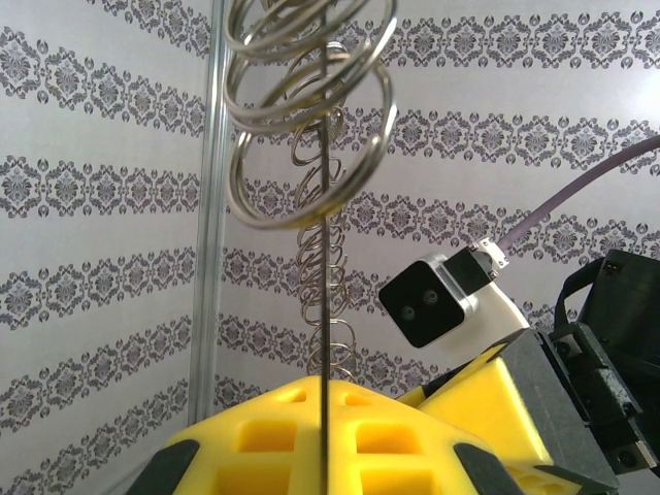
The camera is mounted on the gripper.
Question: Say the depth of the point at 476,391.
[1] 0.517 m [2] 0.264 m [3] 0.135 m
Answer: [3] 0.135 m

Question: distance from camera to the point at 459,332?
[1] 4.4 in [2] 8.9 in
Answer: [2] 8.9 in

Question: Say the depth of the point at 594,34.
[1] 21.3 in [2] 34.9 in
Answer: [1] 21.3 in

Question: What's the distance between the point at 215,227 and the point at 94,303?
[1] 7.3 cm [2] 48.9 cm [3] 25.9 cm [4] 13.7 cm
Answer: [3] 25.9 cm

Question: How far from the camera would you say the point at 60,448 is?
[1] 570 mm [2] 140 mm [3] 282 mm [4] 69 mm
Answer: [1] 570 mm

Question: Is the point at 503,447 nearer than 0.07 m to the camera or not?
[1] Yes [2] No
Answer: [2] No

